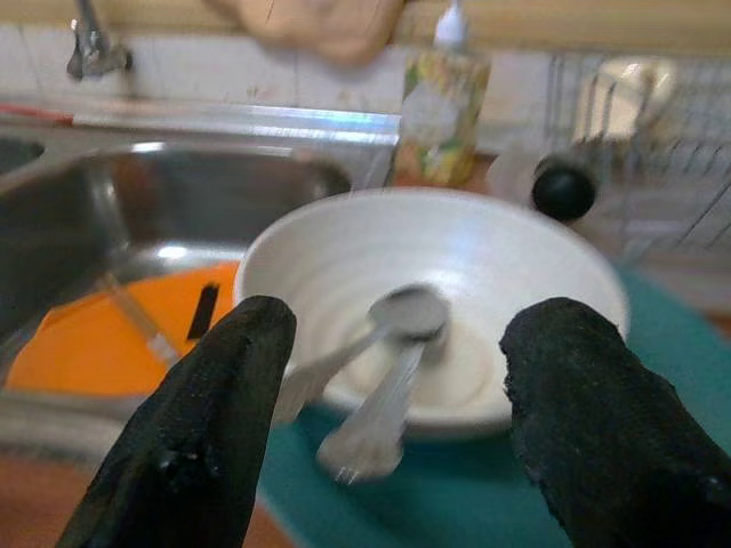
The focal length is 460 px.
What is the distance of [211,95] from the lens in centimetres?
61.8

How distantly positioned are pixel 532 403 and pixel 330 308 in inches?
6.93

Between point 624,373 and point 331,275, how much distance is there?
0.20m

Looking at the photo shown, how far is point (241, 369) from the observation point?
0.241 feet

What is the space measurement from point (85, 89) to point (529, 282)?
68.3cm

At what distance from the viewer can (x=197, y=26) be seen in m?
0.58

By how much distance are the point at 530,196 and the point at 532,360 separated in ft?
1.05

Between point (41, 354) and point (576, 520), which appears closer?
point (576, 520)

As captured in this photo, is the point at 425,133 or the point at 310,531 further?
the point at 425,133

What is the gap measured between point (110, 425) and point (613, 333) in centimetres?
22.7

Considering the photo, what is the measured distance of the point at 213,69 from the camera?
1.966 feet

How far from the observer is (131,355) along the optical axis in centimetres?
39.5

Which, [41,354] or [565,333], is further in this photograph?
[41,354]

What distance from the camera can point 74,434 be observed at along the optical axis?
0.22 m

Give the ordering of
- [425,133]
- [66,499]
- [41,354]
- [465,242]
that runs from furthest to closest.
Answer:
[425,133] > [41,354] > [465,242] > [66,499]

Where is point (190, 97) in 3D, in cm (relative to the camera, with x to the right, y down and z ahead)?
(-23.8, -23.6, 62.4)

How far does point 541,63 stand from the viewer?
53.0 centimetres

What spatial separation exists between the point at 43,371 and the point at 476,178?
0.44 metres

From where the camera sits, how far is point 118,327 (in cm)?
42.2

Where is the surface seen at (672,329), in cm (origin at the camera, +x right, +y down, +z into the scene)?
(16.2, 3.1, 24.0)

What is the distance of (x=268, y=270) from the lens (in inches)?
8.88

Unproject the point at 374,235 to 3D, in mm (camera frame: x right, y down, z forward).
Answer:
(6, -20, 270)

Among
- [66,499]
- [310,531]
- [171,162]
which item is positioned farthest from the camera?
[171,162]
